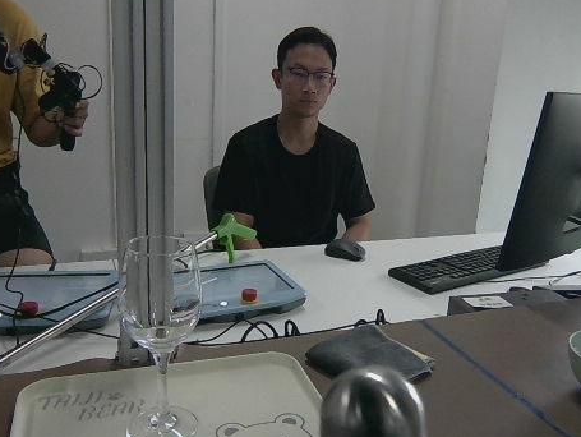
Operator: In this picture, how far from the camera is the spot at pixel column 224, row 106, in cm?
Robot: 264.2 cm from the camera.
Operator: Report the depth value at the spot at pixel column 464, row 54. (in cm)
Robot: That's 242.4 cm.
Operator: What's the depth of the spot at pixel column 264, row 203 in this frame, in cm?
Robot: I'd say 186.9 cm.
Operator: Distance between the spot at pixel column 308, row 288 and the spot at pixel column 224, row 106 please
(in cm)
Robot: It's about 154.4 cm.
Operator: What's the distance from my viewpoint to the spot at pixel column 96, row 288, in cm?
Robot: 116.8 cm, roughly.
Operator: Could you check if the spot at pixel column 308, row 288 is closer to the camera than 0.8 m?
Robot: No.
